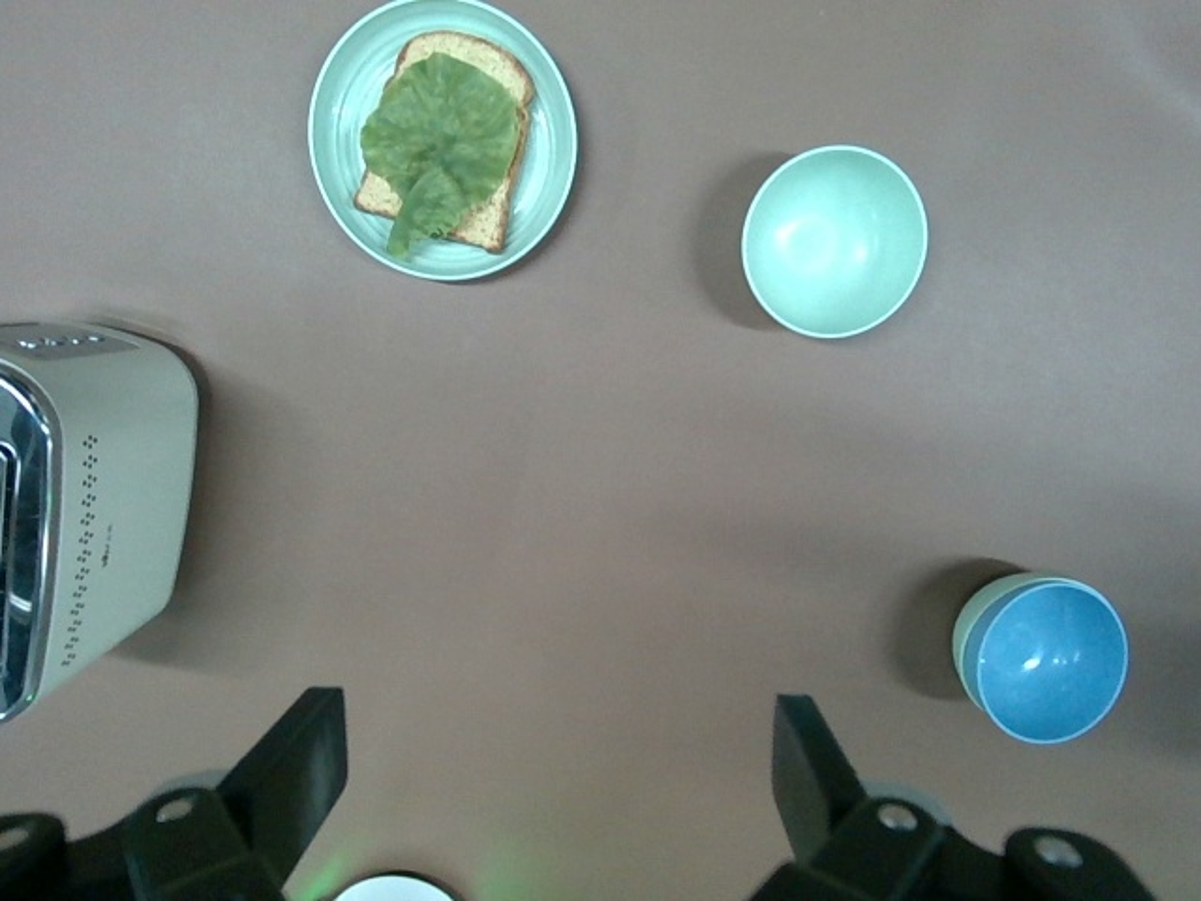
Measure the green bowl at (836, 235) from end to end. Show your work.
Real size: about 13.5 cm
Edges: (835, 147), (835, 336)
Size in the image = 336 - 147 = 189 px
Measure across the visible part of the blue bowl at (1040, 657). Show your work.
Real size: about 13.1 cm
Edges: (957, 658), (1126, 658)
Size in the image = 1126 - 957 = 169 px
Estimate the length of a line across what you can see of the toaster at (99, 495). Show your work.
Real size: about 24.6 cm
Edges: (99, 327), (99, 656)
Size in the image = 656 - 327 = 329 px
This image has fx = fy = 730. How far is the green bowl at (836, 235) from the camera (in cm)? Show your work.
Depth = focal length * real size / size in the image = 730 * 13.5 / 189 = 52.1 cm
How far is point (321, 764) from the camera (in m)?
0.139
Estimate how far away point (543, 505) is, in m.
0.623
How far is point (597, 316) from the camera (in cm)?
58.9
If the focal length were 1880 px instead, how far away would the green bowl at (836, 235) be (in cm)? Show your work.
Depth = focal length * real size / size in the image = 1880 * 13.5 / 189 = 134.3 cm
